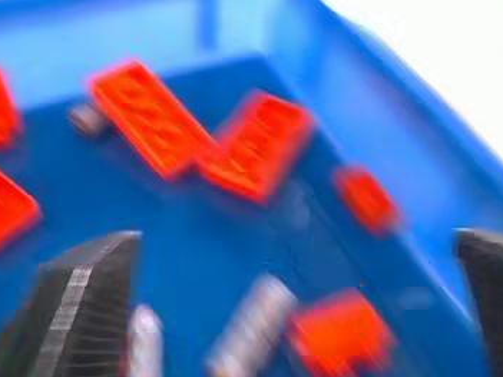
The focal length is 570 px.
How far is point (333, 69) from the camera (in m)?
0.268
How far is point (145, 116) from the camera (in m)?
0.253
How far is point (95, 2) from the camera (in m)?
0.258
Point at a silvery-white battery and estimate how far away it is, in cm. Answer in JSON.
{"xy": [240, 354], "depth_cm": 19.3}
